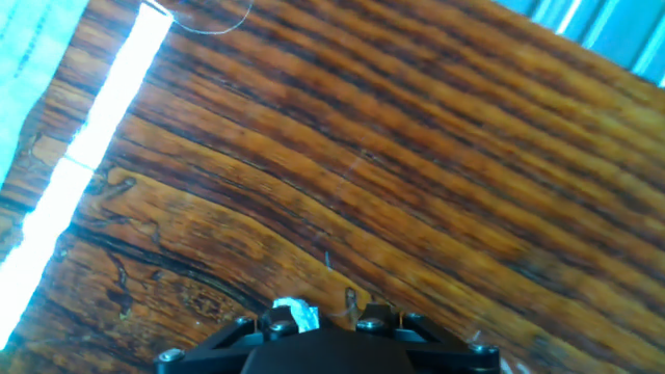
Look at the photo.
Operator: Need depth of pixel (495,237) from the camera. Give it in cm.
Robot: 33.3 centimetres
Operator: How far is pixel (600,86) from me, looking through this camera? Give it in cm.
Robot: 32.1 centimetres
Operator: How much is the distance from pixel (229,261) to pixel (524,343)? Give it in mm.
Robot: 221 millimetres
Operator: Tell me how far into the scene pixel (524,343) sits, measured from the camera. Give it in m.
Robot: 0.338 metres
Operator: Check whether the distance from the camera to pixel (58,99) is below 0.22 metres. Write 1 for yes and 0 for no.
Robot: 0
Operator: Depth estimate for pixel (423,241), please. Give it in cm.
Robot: 33.6 centimetres
